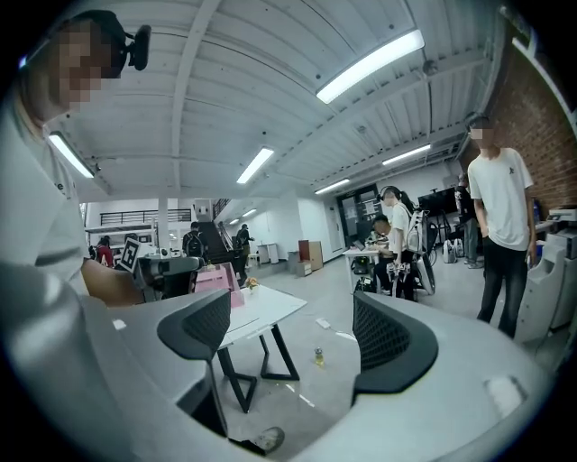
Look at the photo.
1. What's the straight distance from pixel (361,165) over to the table at pixel (261,311) in cm? Roughly is fine.
405 cm
2. Estimate depth: the table at pixel (261,311). I need it in cm. Roughly is fine.
74 cm
3. Determine the distance from pixel (293,226) to pixel (352,192). I need it in cm. Roughly is fine.
277 cm
4. Any idea how far pixel (306,348) is from pixel (374,132) in cm? Roughly is fine.
357 cm
5. Tell me how far into the scene pixel (293,226) sits, measured from the camera. I need it in cm. Roughly is fine.
442 cm
6. How far away from the viewer does pixel (358,141) sit in cm? Roughly is fine.
243 cm
7. dist pixel (358,141) to pixel (366,131) in cm? Roughly is fine.
32 cm
